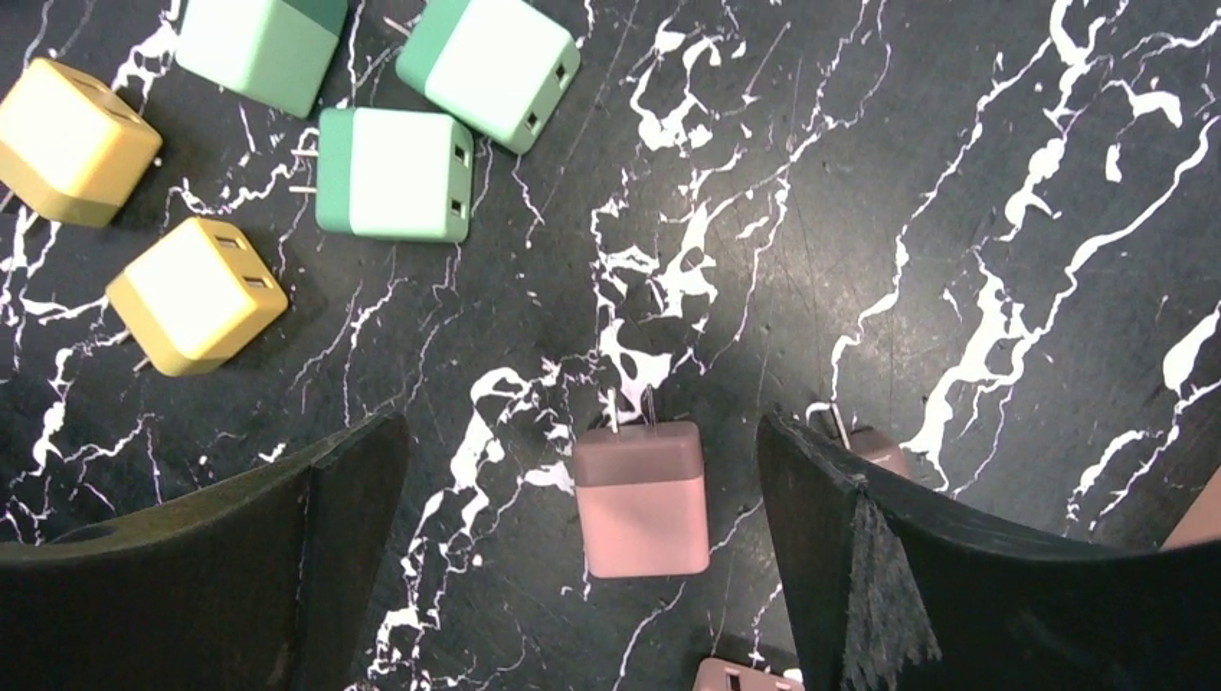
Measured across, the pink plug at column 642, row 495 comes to 4.0cm.
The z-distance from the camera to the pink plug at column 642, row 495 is 19.7cm.
